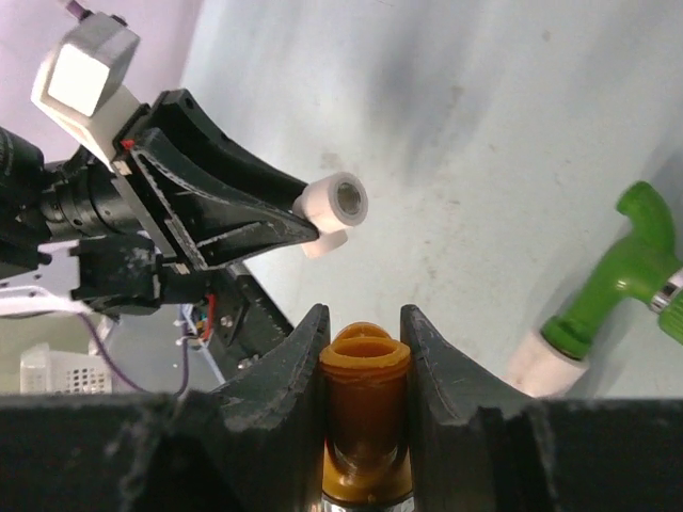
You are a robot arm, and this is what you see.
> Give me the depth of the surface at (388, 288). (in centimeters)
37.9 cm
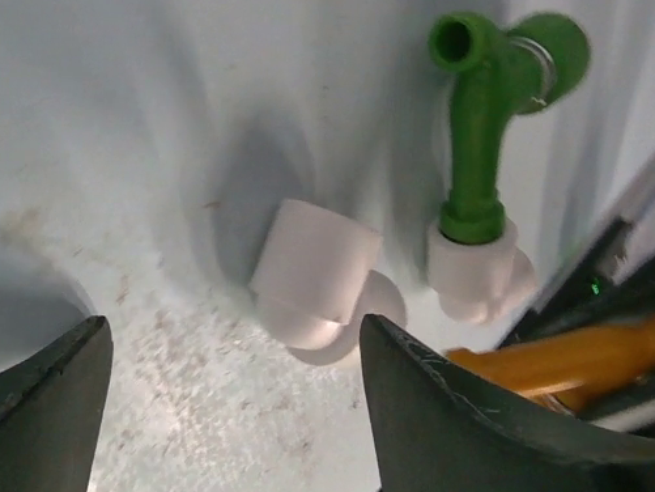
> Give me the depth of the surface at (135, 373). (in centimeters)
15.9 cm
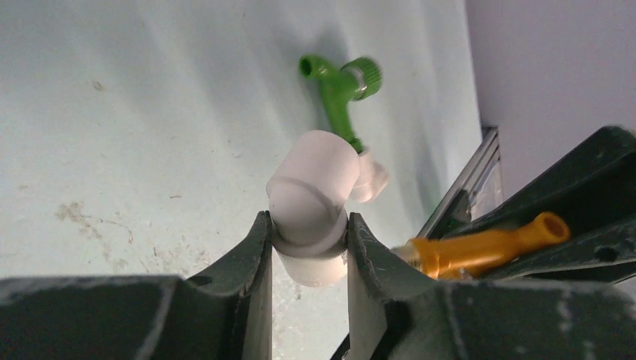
> Give me the depth of the surface at (422, 112). (in centimeters)
45.3 cm
